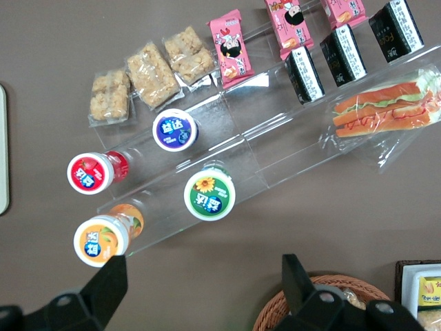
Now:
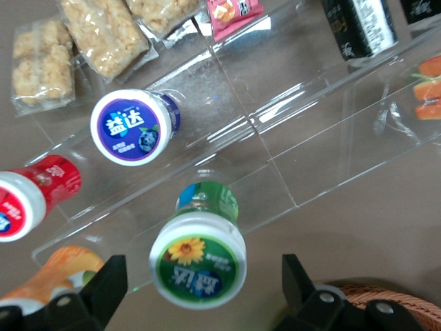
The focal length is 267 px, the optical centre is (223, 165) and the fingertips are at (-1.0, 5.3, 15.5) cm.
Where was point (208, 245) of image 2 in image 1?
[216, 182]
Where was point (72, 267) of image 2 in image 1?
[127, 212]
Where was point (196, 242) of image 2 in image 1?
[210, 179]
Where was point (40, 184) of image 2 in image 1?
[112, 162]
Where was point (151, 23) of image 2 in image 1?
[184, 76]
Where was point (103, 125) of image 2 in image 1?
[160, 126]
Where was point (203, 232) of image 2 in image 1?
[214, 174]
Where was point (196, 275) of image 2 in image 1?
[209, 199]
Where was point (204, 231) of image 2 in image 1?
[215, 174]
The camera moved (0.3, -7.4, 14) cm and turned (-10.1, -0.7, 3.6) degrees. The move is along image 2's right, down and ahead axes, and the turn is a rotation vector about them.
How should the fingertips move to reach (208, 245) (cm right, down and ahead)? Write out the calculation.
In image 1: (216, 182)
Lens distortion: small
Without the rotation = (216, 182) rotated by (10.1, 0.7, -3.6) degrees = (219, 135)
Shift in y = 135 - 245 = -110 px
Pixels from centre = 135 - 165 = -30 px
Depth = (focal length * move down - pixels from centre * move ahead) / shift = (267 * (-7.4) - (-30) * 14) / (-110) = (-1975.8 - (-420)) / (-110) = -1555.8 / (-110) = 14.1 cm
Right of the camera = (x - centre x) * depth / focal length = (208 - 223) * 14.1 / 267 = -0.8 cm
Down from the camera = (y - centre y) * depth / focal length = (245 - 165) * 14.1 / 267 = 4.2 cm
From the fingertips = (right, down, depth) - fingertips = (-0.8, 4.2, 14.1) - (-1.0, 5.3, 15.5) = (0.2, -1.1, -1.4) cm
Is that point where the fingertips would close? maybe
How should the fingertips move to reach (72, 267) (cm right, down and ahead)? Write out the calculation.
In image 1: (127, 212)
Lens distortion: small
Without the rotation = (127, 212) rotated by (10.1, 0.7, -3.6) degrees = (134, 170)
Shift in y = 170 - 267 = -97 px
Pixels from centre = 170 - 165 = 5 px
Depth = (focal length * move down - pixels from centre * move ahead) / shift = (267 * (-7.4) - 5 * 14) / (-97) = (-1975.8 - 70) / (-97) = -2045.8 / (-97) = 21.1 cm
Right of the camera: about -12.1 cm
Down from the camera: about 8.1 cm
From the fingertips = (right, down, depth) - fingertips = (-12.1, 8.1, 21.1) - (-1.0, 5.3, 15.5) = (-11.1, 2.8, 5.6) cm
Is that point where the fingertips would close? no
